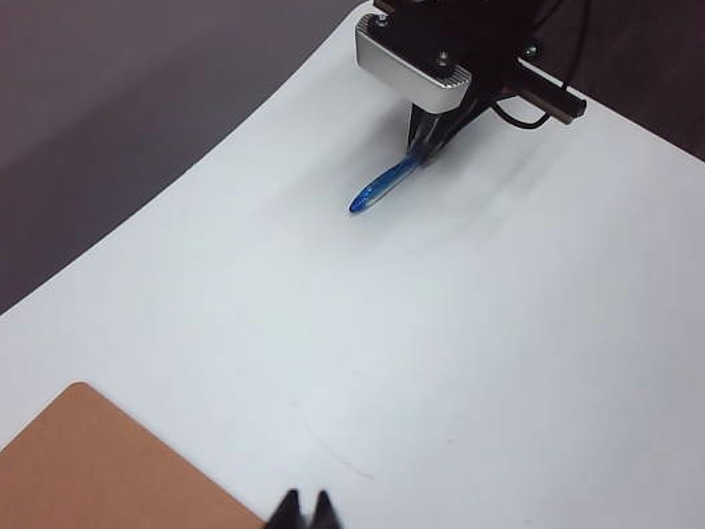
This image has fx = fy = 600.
What's the distance from my viewpoint to the point at column 322, row 447 in inches? Tell me briefly. Depth: 14.0 inches.
Find the depth of the point at column 366, row 190. Measure in inches. Tell me briefly. Roughly 17.5 inches.
Could you check which is nearer to the camera, the point at column 697, row 235 or the point at column 97, row 233? Tell me briefly. The point at column 697, row 235, by the look of it.
dist the point at column 97, row 233 to the point at column 19, row 467 in inches? Tell me briefly. Close to 26.3 inches.
Which lies at a shorter distance from the camera: the point at column 451, row 429 or the point at column 620, row 1? Tell me briefly. It's the point at column 451, row 429.
Please give distance of the point at column 366, row 190 from the point at column 697, row 235. Measure in inches. Tell me briefly. Looks like 10.2 inches.
Say how far the point at column 620, row 1 is from the point at column 451, row 429. Measure in inches. Tell me briefly. Around 69.3 inches.
